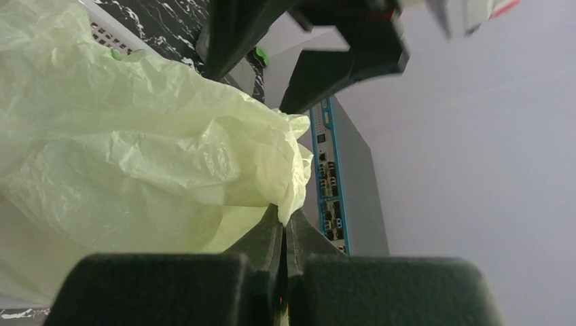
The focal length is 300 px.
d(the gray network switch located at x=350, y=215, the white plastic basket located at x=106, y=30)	17 inches
